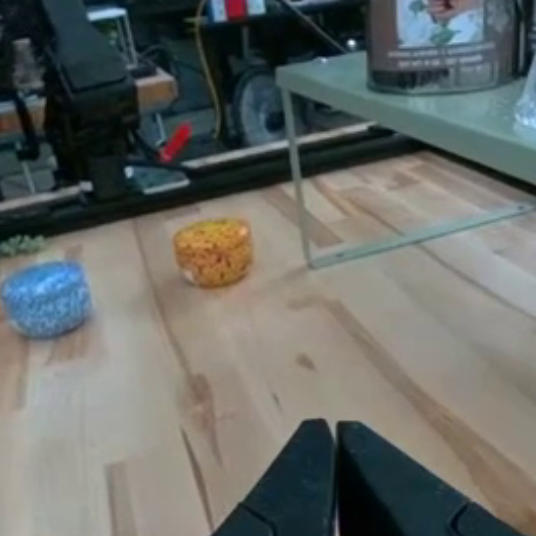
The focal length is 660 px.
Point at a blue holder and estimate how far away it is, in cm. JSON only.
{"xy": [45, 290], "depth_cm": 46.5}
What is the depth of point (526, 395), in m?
0.347
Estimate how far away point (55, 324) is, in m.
0.475
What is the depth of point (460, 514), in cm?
7.3
